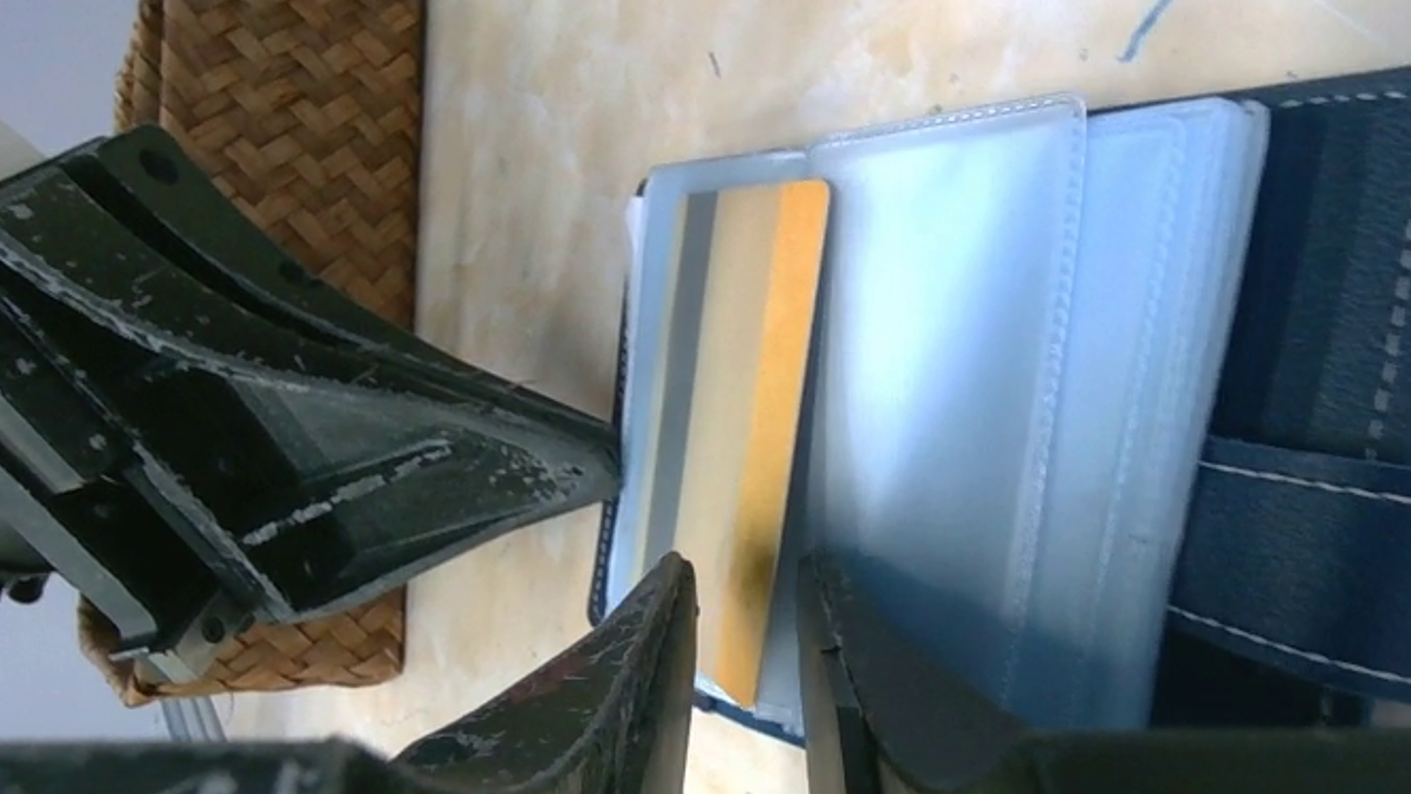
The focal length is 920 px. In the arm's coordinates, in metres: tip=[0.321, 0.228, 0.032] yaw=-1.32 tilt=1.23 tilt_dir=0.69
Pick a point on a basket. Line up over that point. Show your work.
Basket: pixel (270, 71)
Where the gripper would land: (779, 570)
Gap right in the picture: about -0.198 m
Gap up in the picture: about 0.162 m
Picture right, in the arm's axes = (cos(yaw), sin(yaw)) = (cos(-1.32), sin(-1.32)) = (0.248, -0.969)
Picture up, in the arm's axes = (-sin(yaw), cos(yaw)) = (0.969, 0.248)
Move = gap right * picture right + gap up * picture up = -0.198 * (0.248, -0.969) + 0.162 * (0.969, 0.248) = (0.108, 0.232) m
Target = tip + move = (0.321, 0.228) + (0.108, 0.232) = (0.429, 0.460) m
Length of the move = sqrt(0.108^2 + 0.232^2) = 0.256 m
Already lined up (within 0.02 m)? 0.256 >= 0.02, so no
